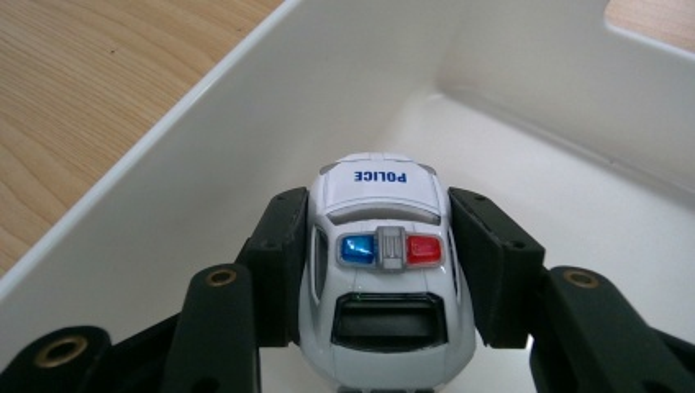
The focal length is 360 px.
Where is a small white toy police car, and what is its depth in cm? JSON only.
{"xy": [386, 262], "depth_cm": 7.5}
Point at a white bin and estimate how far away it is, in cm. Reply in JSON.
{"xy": [525, 105], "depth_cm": 16.6}
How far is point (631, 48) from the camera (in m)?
0.128
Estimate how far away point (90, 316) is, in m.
0.079
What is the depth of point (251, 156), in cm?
9.9
